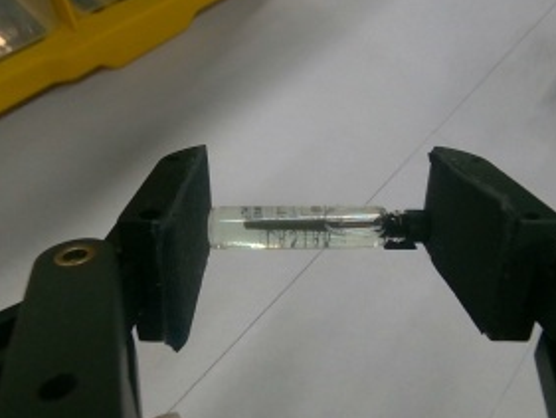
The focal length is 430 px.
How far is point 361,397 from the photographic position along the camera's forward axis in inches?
6.40

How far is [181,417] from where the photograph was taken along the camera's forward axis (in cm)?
15.4

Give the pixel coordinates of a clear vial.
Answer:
(297, 228)

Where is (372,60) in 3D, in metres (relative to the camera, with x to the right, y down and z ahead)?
(0.057, -0.089, 0.259)

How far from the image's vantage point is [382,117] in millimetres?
236

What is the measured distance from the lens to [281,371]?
165 mm

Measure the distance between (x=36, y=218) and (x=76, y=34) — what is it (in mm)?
92

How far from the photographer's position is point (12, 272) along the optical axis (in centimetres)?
17.6

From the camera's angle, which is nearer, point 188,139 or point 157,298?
point 157,298

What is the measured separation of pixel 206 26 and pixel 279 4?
0.170 ft

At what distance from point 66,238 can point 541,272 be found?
0.581ft

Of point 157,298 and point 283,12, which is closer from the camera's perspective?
point 157,298

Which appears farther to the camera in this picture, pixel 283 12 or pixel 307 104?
pixel 283 12

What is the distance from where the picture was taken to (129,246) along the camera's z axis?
0.07m

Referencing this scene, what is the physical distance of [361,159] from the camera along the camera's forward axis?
220 millimetres

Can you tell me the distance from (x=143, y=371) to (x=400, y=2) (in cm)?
27.3

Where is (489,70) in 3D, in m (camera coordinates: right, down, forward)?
(0.132, -0.086, 0.264)

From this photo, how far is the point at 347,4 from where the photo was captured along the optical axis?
11.16 inches
